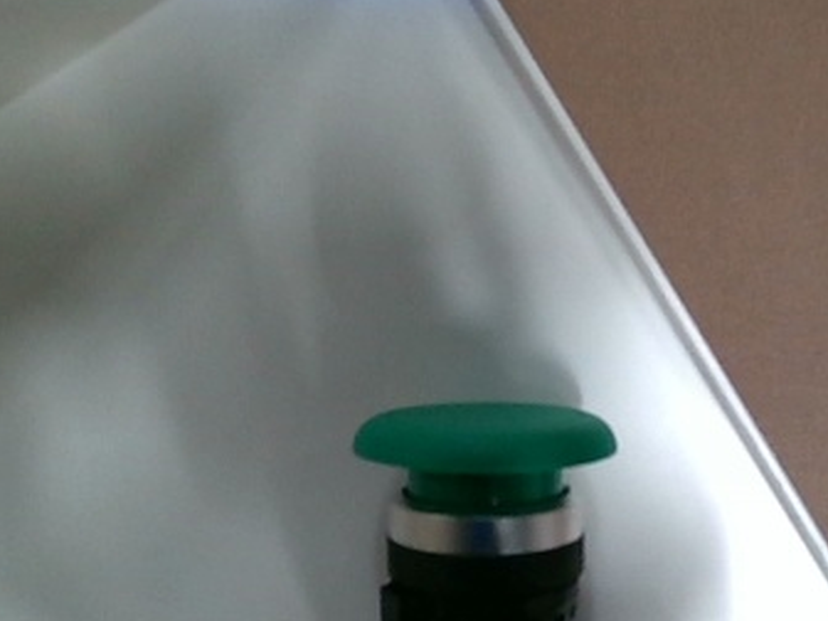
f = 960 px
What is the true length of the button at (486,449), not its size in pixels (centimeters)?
Approximately 3.3 centimeters
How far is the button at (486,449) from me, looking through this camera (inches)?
Approximately 5.3 inches
